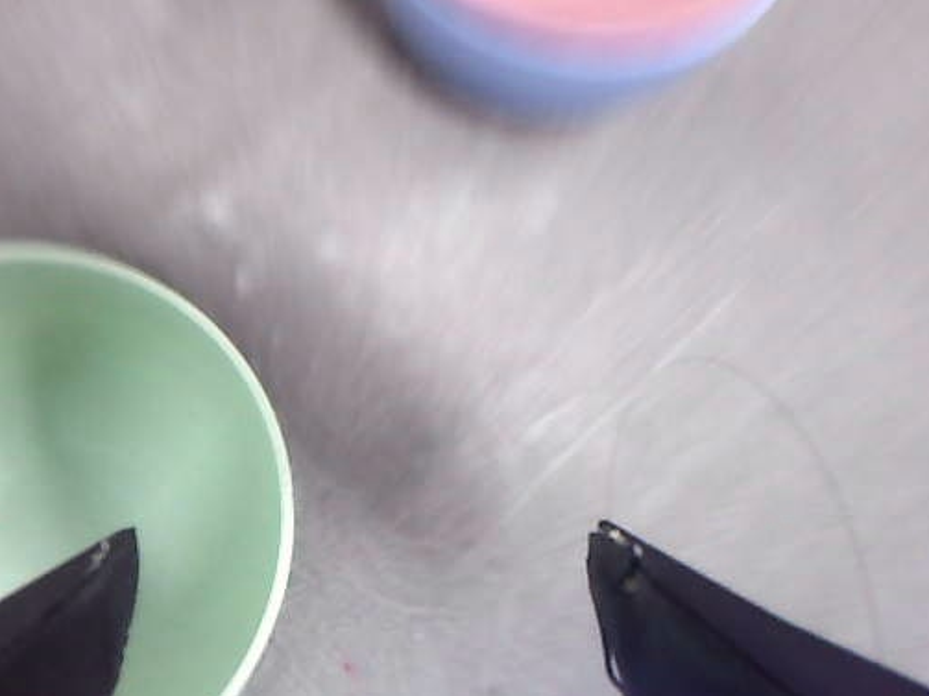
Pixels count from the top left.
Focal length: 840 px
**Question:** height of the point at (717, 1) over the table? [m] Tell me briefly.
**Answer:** The point at (717, 1) is 0.088 meters above the table.

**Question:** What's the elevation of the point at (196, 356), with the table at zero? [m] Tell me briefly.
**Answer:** The point at (196, 356) is 0.062 meters above the table.

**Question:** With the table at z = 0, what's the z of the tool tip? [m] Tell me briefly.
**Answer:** To bring its tips level with the table, the hand must descend 0.159 meters.

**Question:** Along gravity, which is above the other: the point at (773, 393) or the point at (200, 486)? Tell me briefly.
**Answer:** The one that's higher is the point at (200, 486).

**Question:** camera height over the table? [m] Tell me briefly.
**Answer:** The lens's height over the table is 0.294 meters.

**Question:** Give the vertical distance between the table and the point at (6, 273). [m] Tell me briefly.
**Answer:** Measured up from the table, the point at (6, 273) is at 0.069 meters.

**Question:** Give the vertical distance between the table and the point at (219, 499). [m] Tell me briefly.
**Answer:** The point at (219, 499) is 0.032 meters above the table.

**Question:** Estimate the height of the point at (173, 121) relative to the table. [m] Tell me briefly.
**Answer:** The point at (173, 121) is 0.000 meters above the table.

